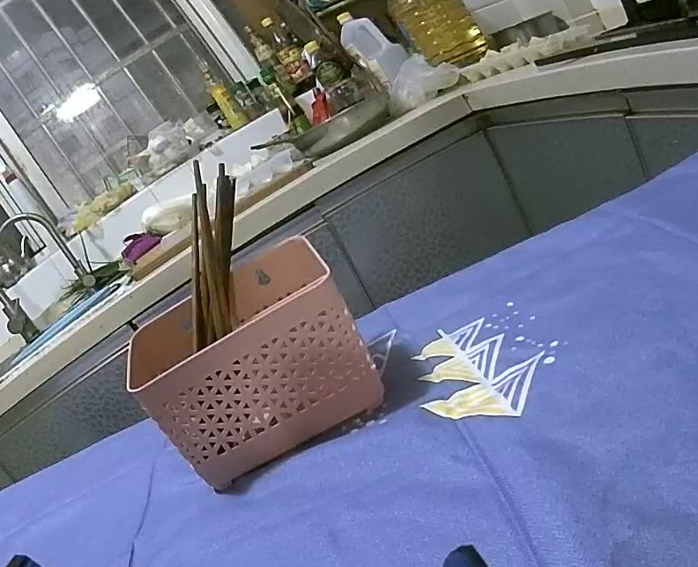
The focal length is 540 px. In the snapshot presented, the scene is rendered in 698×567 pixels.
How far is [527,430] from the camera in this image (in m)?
0.291

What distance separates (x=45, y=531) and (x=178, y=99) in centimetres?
137.7

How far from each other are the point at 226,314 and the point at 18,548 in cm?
34.2

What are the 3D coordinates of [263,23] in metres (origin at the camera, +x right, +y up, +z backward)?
(-0.197, 0.742, -1.391)

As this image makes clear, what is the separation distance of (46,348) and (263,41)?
1.040 meters

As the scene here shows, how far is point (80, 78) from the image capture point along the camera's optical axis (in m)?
1.427

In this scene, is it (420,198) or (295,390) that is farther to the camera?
(420,198)

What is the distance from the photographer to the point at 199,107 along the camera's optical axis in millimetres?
1545

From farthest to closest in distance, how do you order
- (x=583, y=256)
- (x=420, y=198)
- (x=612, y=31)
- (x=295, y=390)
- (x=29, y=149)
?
(x=29, y=149)
(x=420, y=198)
(x=612, y=31)
(x=583, y=256)
(x=295, y=390)

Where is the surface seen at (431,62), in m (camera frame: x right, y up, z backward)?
(0.191, 0.481, -1.096)

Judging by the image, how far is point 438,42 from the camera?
1.144 metres

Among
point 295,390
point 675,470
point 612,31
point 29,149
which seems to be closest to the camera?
point 675,470

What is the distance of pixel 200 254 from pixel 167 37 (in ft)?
4.572

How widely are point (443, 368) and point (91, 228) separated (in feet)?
3.848

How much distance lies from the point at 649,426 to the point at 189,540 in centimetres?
30.3

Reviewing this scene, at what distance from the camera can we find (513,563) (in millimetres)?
215

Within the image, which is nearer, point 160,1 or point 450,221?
point 450,221

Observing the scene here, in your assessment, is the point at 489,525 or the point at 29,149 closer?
the point at 489,525

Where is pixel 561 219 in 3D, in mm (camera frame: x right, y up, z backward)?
(386, 132, -932)

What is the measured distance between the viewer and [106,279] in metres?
1.205

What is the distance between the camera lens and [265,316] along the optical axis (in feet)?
1.135

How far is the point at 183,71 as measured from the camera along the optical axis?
1526 mm

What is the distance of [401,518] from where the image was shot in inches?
10.75
